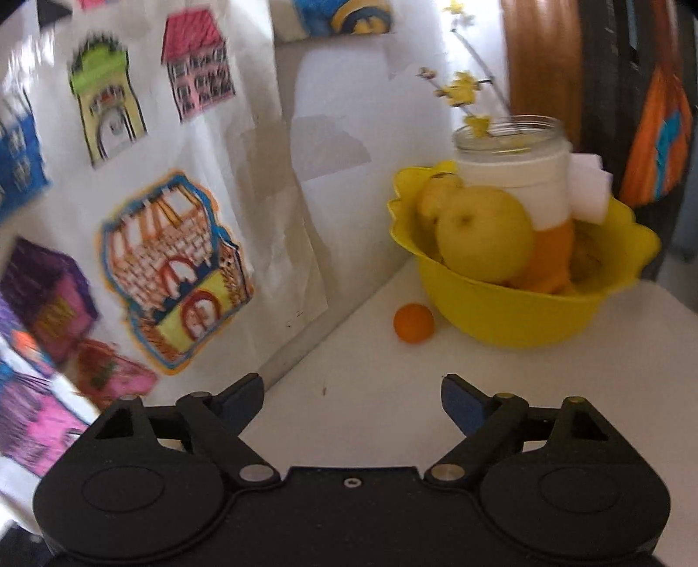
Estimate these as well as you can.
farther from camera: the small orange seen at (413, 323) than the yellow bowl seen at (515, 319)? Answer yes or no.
Yes.

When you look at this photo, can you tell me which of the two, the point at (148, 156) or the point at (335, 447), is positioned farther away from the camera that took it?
Farther: the point at (335, 447)

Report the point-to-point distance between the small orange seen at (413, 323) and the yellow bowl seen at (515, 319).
roughly 9.8 centimeters

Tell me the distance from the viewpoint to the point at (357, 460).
21.8 centimeters from the camera.

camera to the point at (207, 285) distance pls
About 18.4 centimeters from the camera.

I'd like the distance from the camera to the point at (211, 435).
The point at (211, 435) sits about 6.7 centimeters away.

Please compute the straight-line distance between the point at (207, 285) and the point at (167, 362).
Straight line: 5.5 centimeters.

